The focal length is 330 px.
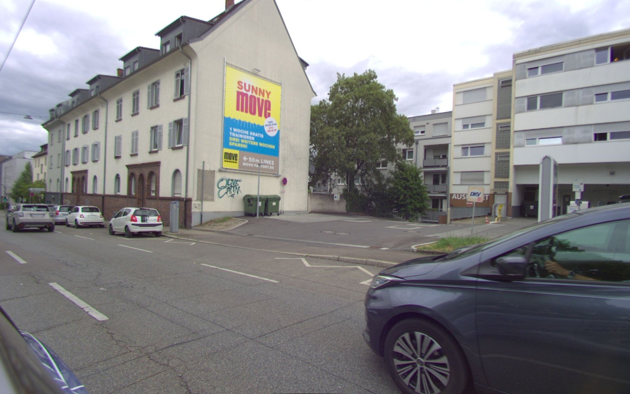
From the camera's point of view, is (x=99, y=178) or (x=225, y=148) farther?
(x=99, y=178)

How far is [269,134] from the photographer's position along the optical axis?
2374 centimetres

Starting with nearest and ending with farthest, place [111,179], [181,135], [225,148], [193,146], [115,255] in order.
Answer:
[115,255] < [193,146] < [225,148] < [181,135] < [111,179]

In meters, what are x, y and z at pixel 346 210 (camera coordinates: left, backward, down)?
(-3.50, -31.15, 1.38)

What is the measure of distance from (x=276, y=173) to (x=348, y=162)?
9806 mm

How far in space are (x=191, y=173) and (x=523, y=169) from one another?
2594cm

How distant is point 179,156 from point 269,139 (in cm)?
625

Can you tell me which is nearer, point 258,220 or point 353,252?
point 353,252

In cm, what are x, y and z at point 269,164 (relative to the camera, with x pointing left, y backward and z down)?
(295, -2378, -224)

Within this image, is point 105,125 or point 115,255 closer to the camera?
point 115,255

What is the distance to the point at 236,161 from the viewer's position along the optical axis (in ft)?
70.9

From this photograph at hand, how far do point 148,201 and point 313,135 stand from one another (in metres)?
14.3

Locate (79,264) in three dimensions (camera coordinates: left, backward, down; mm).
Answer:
(5929, -8429, 1709)

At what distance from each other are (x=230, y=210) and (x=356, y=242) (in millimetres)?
11046

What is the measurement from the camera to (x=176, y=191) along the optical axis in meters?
21.2

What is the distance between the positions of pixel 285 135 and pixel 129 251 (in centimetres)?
1584

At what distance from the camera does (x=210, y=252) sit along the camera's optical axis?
11.6 m

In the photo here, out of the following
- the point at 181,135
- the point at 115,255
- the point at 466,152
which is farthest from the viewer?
the point at 466,152

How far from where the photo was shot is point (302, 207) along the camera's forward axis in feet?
87.4

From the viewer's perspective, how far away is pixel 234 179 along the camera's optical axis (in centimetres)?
2166

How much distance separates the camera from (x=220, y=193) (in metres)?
20.8

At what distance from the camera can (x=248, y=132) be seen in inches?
878

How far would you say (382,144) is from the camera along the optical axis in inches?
1160
